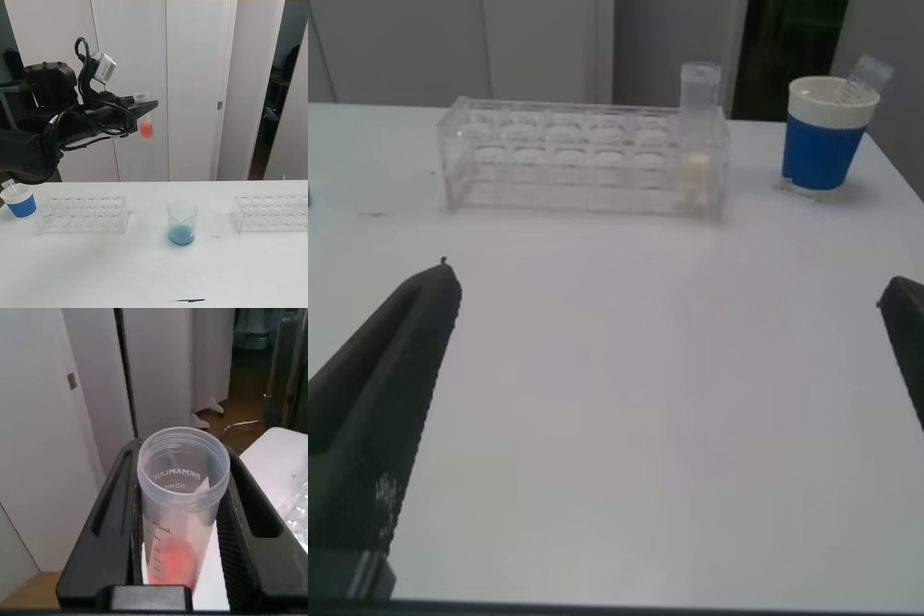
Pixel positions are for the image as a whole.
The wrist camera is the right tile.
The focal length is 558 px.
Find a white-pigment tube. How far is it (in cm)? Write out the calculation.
Position in the image: (698, 142)
Edge pixels: (695, 204), (701, 63)
Size in the image = sqrt((701 - 695)^2 + (204 - 63)^2) = 141 px
Actual size ≈ 11.1 cm
Depth = focal length * actual size / size in the image = 558 * 11.1 / 141 = 43.9 cm
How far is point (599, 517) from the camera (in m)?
0.266
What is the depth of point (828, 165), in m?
0.499
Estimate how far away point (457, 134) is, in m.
0.450
